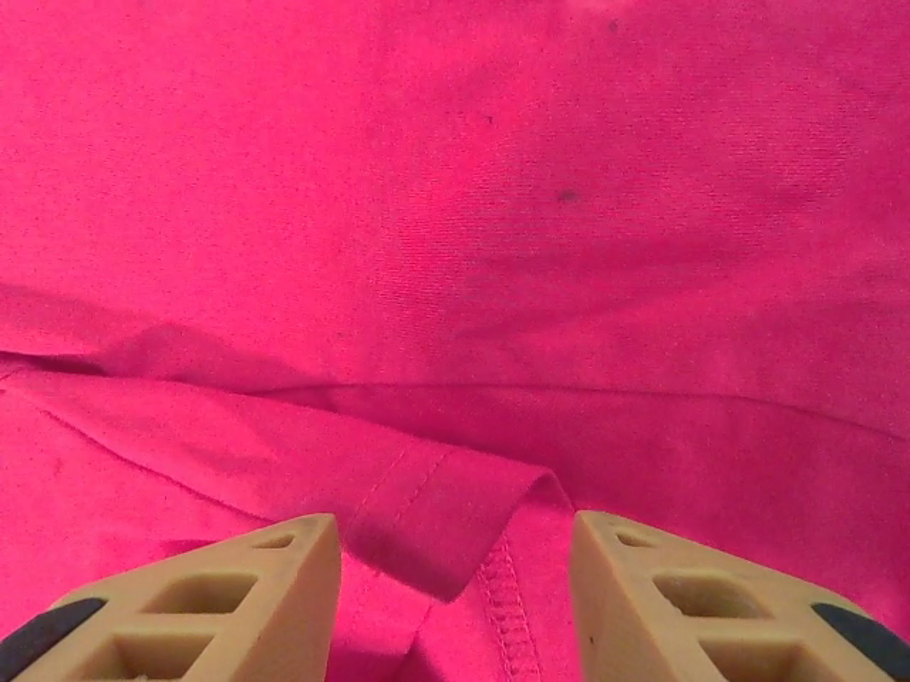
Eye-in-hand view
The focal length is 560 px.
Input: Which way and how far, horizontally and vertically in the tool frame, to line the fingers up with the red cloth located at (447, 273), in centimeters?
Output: Go 0.2 cm to the left and 3.4 cm up.
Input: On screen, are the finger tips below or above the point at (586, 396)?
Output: In the image, the finger tips are below the point at (586, 396).
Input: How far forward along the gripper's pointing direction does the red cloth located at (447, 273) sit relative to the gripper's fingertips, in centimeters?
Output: Estimated 3.6 cm.
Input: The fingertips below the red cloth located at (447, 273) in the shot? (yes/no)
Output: Yes.
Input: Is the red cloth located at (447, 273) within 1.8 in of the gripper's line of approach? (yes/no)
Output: Yes.
